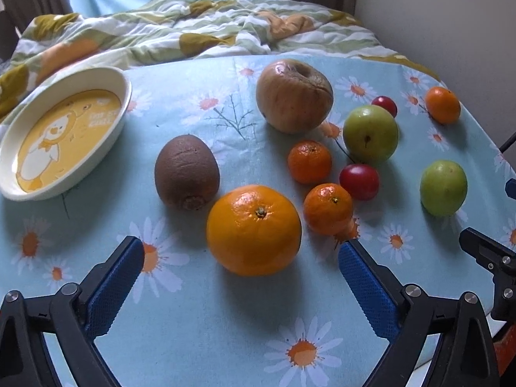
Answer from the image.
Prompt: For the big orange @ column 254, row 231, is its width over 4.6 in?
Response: No

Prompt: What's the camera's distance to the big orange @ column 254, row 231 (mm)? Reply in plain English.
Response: From where the picture was taken, the big orange @ column 254, row 231 is about 123 mm away.

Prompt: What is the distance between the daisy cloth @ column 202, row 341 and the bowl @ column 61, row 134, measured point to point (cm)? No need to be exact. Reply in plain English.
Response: A string stretched from the daisy cloth @ column 202, row 341 to the bowl @ column 61, row 134 would measure 26 cm.

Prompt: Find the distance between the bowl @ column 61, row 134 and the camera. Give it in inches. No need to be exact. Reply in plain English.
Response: From where the picture was taken, the bowl @ column 61, row 134 is about 9 in away.

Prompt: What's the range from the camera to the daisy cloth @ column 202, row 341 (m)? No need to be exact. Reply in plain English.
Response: The distance between the lens and the daisy cloth @ column 202, row 341 is 0.13 m.

